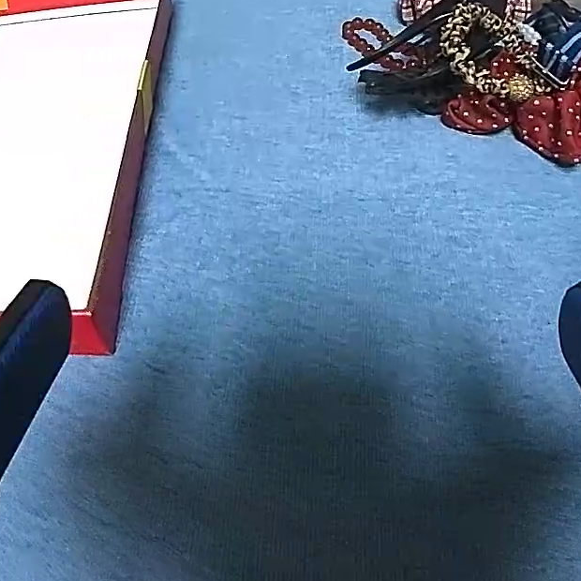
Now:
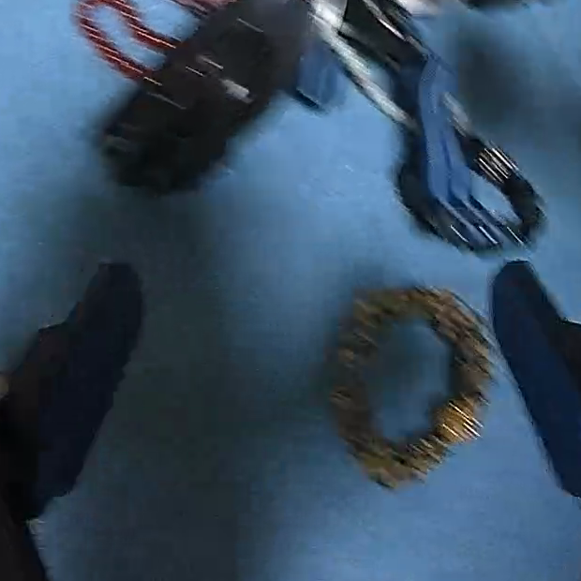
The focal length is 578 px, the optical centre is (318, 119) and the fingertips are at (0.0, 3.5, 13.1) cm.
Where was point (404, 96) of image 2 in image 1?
[574, 73]
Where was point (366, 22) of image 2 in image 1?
[547, 29]
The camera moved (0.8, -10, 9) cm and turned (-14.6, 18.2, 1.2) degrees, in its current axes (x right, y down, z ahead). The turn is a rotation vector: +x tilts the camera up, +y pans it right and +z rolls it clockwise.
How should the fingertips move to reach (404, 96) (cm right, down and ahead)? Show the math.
Same point in image 1: (574, 73)
Lens distortion: noticeable, but triangulation still works here
Without the rotation = (574, 73) rotated by (14.6, -18.2, -1.2) degrees = (380, -76)
Disparity in y = -76 - 96 = -172 px
Pixels from centre = -76 - 119 = -195 px
Depth = (focal length × move down - pixels from centre × move ahead) / disparity = (578 × (-10) - (-195) × 9) / (-172) = (-5780 - (-1755)) / (-172) = -4025 / (-172) = 23.4 cm
Right of the camera = (x - centre x) × depth / focal length = (404 - 318) × 23.4 / 578 = 3.5 cm
Down from the camera = (y - centre y) × depth / focal length = (96 - 119) × 23.4 / 578 = -0.9 cm
From the fingertips = (right, down, depth) - fingertips = (3.5, -0.9, 23.4) - (0.0, 3.5, 13.1) = (3.5, -4.4, 10.3) cm
Between the fingers? no
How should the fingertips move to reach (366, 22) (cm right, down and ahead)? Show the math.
Same point in image 1: (547, 29)
Lens distortion: noticeable, but triangulation still works here
Without the rotation = (547, 29) rotated by (14.6, -18.2, -1.2) degrees = (357, -123)
Disparity in y = -123 - 22 = -145 px
Pixels from centre = -123 - 119 = -242 px
Depth = (focal length × move down - pixels from centre × move ahead) / disparity = (578 × (-10) - (-242) × 9) / (-145) = (-5780 - (-2178)) / (-145) = -3602 / (-145) = 24.8 cm
Right of the camera = (x - centre x) × depth / focal length = (366 - 318) × 24.8 / 578 = 2.1 cm
Down from the camera = (y - centre y) × depth / focal length = (22 - 119) × 24.8 / 578 = -4.2 cm
From the fingertips = (right, down, depth) - fingertips = (2.1, -4.2, 24.8) - (0.0, 3.5, 13.1) = (2.1, -7.7, 11.7) cm
Between the fingers? no
